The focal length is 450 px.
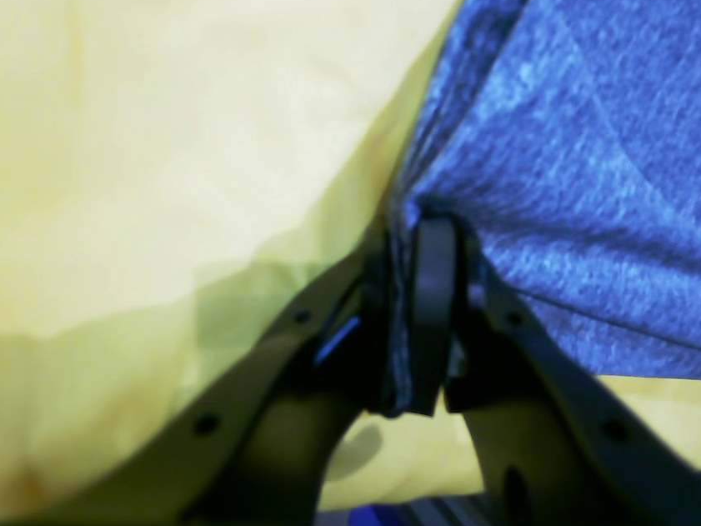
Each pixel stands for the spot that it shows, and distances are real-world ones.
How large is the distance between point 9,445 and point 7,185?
55mm

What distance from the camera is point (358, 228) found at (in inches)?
4.48

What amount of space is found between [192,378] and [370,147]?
0.226ft

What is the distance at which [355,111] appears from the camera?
0.109 metres

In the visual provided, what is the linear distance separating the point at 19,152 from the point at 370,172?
0.068 metres

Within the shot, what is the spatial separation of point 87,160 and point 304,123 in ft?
0.138

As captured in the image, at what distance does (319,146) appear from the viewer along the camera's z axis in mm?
106

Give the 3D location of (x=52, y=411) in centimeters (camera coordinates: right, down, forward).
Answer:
(-6.3, 3.2, 10.6)

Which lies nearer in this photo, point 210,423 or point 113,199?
point 210,423

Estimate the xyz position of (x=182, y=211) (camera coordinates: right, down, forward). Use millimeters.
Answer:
(-34, -11, 101)

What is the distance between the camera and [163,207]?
0.100m

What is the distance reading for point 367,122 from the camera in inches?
4.38

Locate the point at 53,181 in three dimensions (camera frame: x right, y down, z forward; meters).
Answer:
(-0.055, -0.015, 0.094)

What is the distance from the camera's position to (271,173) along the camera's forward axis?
104mm

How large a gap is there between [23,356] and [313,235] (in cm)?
6.3

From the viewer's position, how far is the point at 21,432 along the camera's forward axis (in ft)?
0.346

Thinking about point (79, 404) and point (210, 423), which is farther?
point (79, 404)

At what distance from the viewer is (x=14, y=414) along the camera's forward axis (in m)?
0.104

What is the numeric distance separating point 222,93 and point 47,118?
1.20 inches

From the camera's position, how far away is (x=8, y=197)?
0.093 meters

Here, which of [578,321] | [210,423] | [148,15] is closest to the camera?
[210,423]

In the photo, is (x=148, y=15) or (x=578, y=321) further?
(x=578, y=321)

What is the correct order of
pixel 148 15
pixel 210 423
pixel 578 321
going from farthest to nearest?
pixel 578 321 → pixel 148 15 → pixel 210 423
